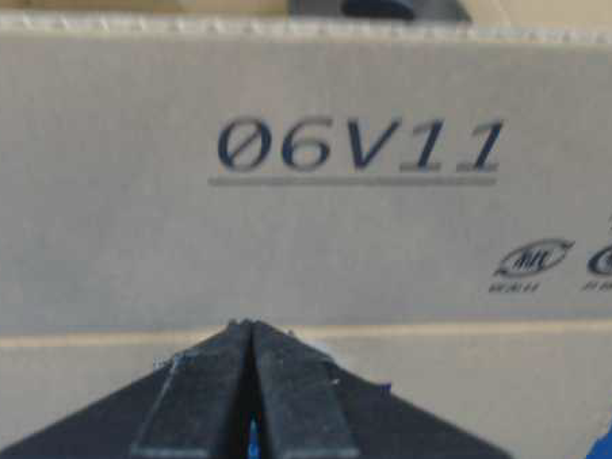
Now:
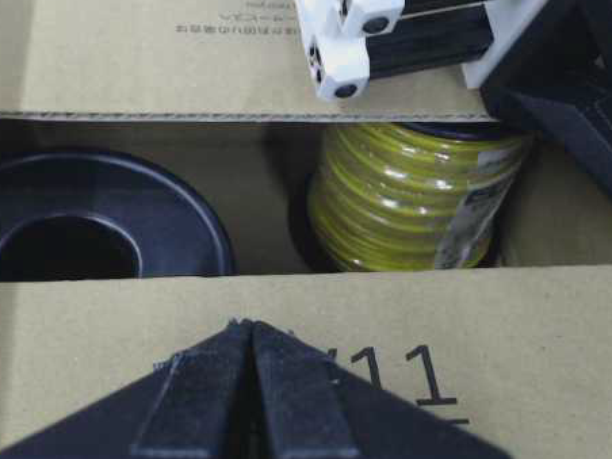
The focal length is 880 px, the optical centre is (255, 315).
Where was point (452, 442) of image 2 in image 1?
on the gripper
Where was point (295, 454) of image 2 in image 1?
on the gripper
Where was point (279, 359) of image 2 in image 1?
on the gripper
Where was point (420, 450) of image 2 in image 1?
on the gripper
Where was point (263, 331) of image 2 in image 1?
on the gripper
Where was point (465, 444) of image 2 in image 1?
on the gripper
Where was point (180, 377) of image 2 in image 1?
on the gripper
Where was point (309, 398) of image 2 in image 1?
on the gripper
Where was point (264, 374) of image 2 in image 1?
on the gripper
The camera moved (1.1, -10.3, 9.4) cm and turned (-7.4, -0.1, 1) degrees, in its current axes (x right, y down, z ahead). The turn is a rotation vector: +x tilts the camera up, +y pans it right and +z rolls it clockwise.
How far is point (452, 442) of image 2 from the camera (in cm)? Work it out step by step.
Same point in image 1: it moves with the camera, so can't triangulate
Depth by eye ≈ 9.9 cm
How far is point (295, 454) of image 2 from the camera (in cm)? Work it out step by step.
Same point in image 1: it moves with the camera, so can't triangulate
Depth by eye ≈ 9.7 cm
